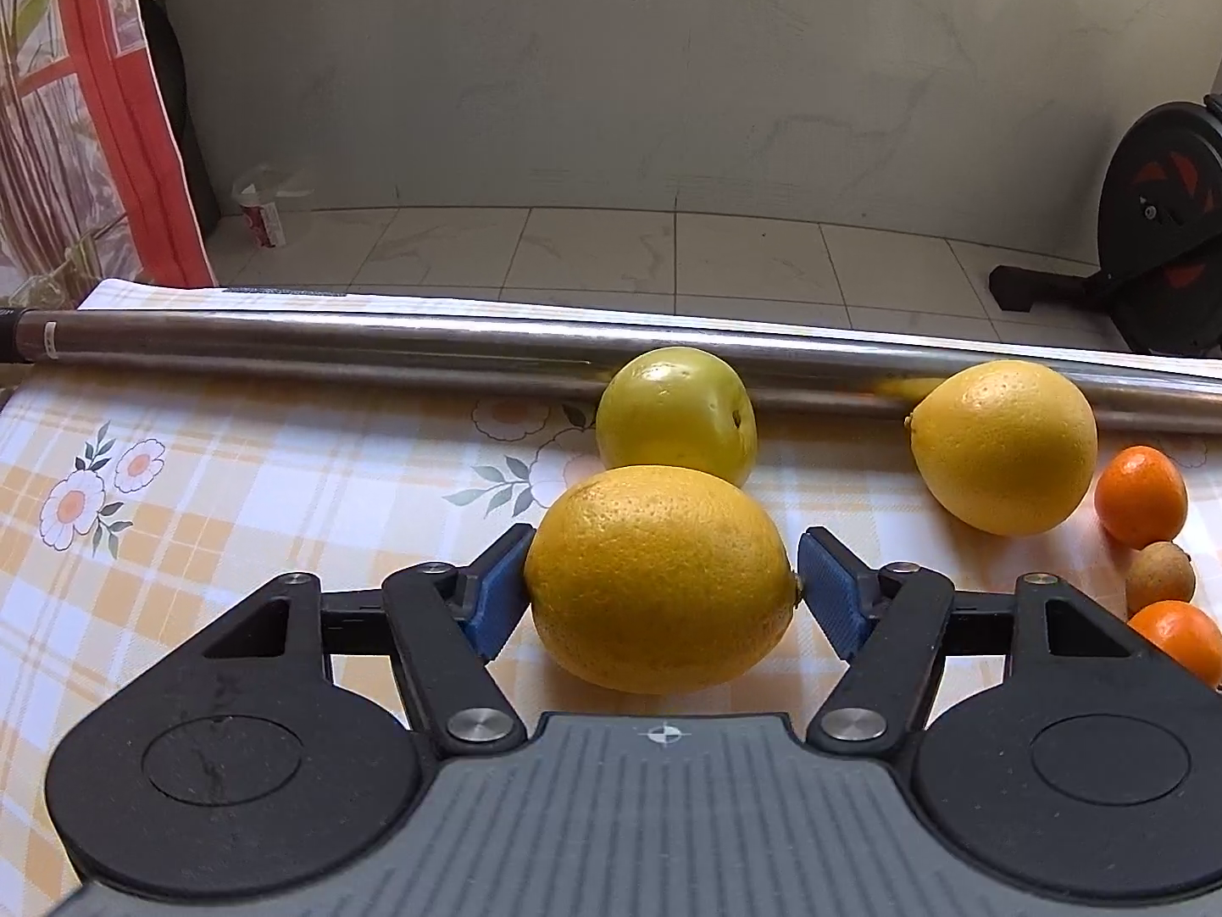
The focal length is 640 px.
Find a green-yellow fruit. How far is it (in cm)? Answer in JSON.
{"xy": [676, 414], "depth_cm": 16.8}
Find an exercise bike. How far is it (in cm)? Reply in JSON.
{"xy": [1187, 240], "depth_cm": 79.1}
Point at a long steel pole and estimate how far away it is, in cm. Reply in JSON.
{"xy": [340, 333], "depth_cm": 20.9}
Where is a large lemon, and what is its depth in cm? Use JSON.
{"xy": [653, 553], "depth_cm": 11.5}
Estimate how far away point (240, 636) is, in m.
0.071
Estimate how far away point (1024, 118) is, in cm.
105.2
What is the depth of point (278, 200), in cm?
109.1
